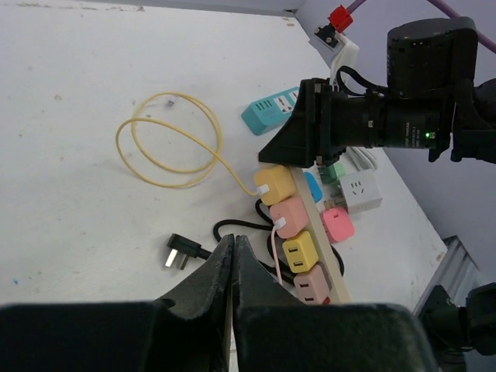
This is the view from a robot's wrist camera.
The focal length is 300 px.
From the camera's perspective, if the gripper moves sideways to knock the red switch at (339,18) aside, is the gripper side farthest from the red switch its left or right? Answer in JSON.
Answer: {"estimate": "left"}
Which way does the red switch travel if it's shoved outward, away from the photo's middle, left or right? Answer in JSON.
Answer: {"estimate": "right"}
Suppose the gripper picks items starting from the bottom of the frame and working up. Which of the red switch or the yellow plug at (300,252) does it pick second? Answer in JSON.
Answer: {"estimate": "the red switch"}
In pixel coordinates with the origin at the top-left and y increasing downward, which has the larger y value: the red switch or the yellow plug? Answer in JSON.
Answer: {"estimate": "the yellow plug"}
